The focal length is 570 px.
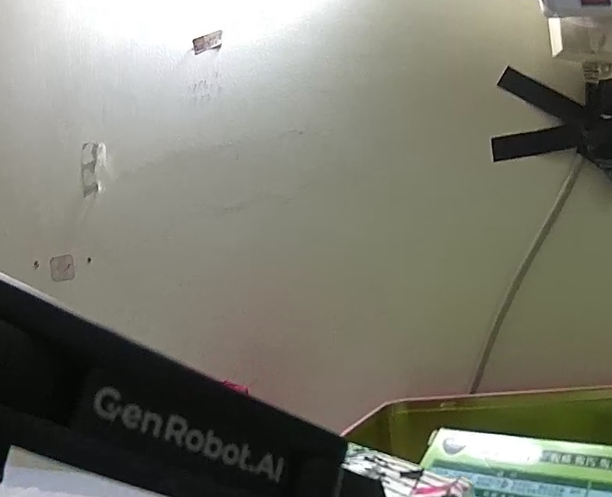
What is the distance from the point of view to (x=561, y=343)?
400 millimetres

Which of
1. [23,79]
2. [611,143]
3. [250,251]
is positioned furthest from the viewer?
[23,79]

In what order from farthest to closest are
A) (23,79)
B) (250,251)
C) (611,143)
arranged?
(23,79)
(250,251)
(611,143)

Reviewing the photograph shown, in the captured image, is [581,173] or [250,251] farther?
[250,251]

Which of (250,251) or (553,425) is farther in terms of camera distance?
(250,251)

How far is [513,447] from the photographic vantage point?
0.688 ft

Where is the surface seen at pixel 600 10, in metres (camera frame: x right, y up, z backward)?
(0.185, 0.168, -0.330)

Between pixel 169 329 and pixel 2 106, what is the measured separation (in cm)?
34.0

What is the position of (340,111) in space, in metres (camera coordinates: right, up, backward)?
(0.026, 0.110, -0.456)

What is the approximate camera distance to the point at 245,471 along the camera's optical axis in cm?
8.6

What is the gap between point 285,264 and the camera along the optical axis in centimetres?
47.3

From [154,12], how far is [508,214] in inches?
14.60

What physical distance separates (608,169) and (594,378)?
0.513ft

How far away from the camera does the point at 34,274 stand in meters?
0.574

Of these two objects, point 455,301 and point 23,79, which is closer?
point 455,301

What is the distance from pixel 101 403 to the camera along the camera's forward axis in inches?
2.94

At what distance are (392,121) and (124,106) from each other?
0.253 meters

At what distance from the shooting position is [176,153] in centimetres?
50.9

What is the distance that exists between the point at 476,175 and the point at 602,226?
10.0cm

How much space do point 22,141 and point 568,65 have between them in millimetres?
529

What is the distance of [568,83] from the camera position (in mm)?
393

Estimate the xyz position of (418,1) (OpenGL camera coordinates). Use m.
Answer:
(0.083, 0.201, -0.434)

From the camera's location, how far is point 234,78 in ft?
1.603
